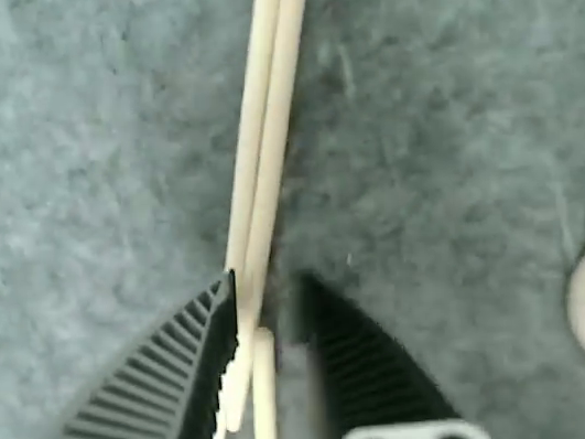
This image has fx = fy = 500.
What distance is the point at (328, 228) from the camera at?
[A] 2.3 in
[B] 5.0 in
B
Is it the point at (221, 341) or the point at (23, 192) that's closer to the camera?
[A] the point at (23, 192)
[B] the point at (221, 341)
B
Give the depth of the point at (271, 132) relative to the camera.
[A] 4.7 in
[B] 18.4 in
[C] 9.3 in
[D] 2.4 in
A
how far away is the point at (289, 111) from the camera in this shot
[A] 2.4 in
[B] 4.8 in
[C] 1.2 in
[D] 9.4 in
B
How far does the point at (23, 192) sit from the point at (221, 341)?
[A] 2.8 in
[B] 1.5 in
A
